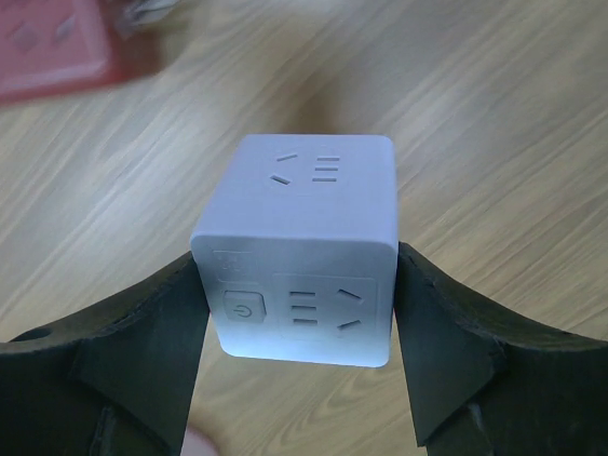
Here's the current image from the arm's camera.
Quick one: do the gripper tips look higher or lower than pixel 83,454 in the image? higher
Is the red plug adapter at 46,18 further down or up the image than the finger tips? up
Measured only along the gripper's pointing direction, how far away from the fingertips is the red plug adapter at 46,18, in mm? 59 millimetres
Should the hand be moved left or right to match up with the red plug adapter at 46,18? left
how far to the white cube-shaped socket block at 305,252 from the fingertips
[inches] 1.4 inches
